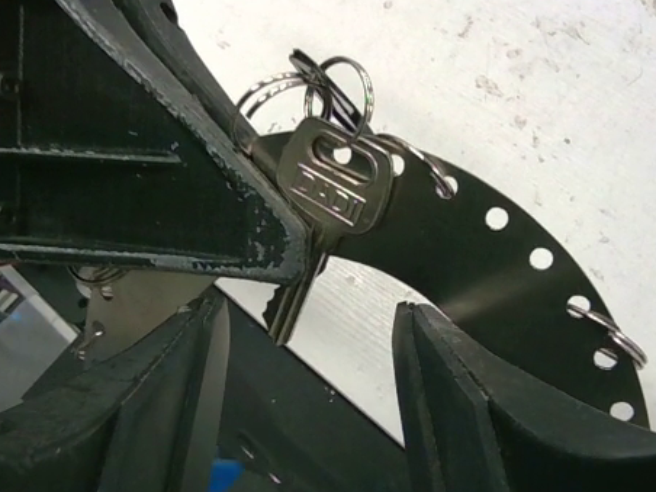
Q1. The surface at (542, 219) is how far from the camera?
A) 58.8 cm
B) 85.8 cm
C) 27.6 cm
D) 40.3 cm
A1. D

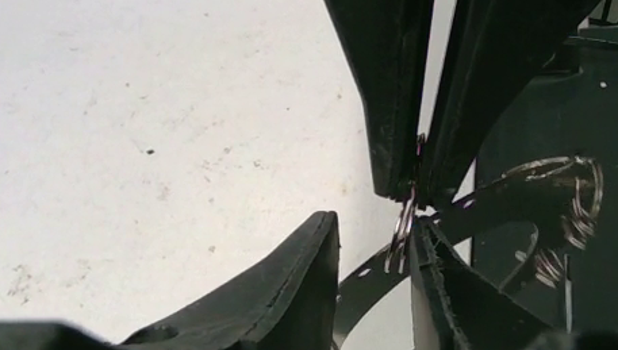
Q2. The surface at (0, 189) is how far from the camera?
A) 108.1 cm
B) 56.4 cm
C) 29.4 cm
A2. B

